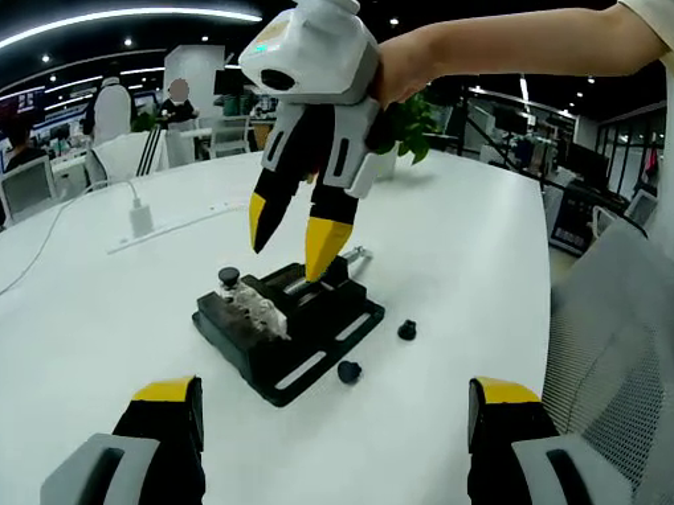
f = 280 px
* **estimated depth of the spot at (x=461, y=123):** 69.4 in.
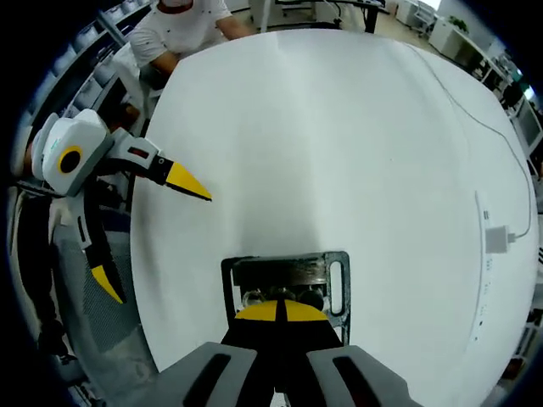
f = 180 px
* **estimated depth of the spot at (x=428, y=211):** 6.7 in.
